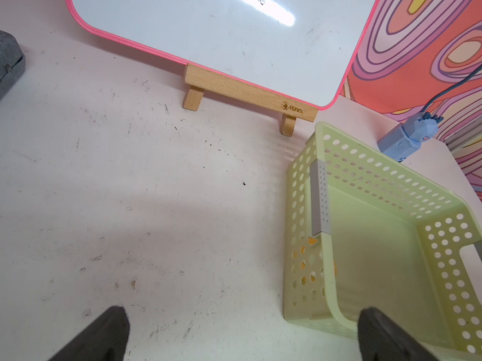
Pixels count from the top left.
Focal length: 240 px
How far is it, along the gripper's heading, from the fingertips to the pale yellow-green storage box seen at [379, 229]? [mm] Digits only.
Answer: 239
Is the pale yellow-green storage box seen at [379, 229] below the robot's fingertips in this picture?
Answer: no
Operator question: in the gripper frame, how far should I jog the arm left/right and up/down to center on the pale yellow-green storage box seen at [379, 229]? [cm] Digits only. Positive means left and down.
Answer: (-21.0, 13.3)
